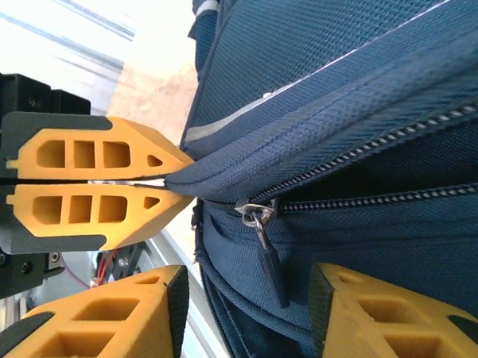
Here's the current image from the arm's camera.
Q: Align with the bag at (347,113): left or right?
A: Looks like right.
